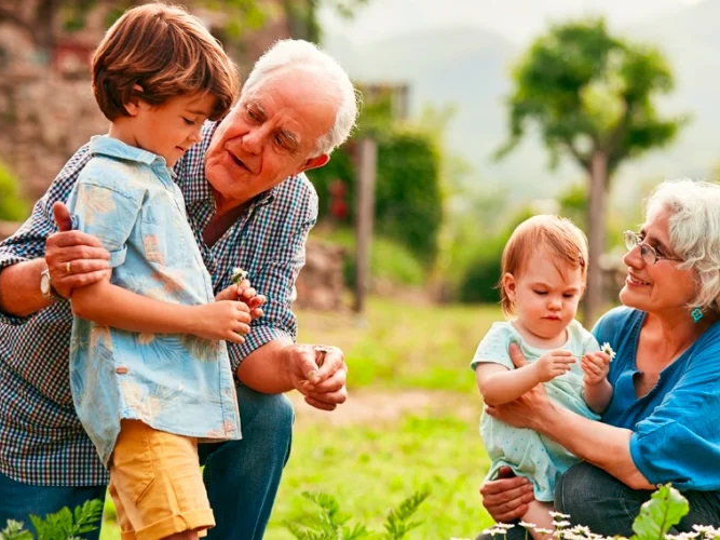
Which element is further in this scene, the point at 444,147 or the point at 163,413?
the point at 444,147

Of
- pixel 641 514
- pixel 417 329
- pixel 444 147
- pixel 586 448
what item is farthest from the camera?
pixel 444 147

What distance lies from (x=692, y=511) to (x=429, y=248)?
19235 mm

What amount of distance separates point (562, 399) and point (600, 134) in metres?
26.4

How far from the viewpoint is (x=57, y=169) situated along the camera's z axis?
1580 cm

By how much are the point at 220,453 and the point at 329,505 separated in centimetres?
63

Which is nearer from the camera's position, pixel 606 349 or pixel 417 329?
pixel 606 349

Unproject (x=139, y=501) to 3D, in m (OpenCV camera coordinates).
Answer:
(-0.49, 0.52, 2.49)

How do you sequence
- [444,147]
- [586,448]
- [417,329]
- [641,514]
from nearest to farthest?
[641,514], [586,448], [417,329], [444,147]

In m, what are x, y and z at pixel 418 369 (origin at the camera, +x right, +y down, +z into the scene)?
(0.56, 0.96, 10.50)

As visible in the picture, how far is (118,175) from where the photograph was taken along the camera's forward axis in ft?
8.28

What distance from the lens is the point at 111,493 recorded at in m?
2.69

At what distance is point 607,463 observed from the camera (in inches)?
117

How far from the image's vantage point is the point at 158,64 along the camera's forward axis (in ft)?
8.37

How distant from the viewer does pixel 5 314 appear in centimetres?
274

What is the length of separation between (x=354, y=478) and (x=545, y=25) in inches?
970

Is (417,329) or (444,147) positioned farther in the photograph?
(444,147)

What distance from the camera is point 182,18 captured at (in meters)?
2.67

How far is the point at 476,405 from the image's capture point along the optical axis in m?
8.86

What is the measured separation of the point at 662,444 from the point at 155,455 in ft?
4.31

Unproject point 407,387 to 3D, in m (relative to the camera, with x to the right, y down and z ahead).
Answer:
(0.42, 1.04, 9.71)

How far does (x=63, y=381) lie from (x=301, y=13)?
1499cm

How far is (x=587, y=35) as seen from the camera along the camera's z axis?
28.6m
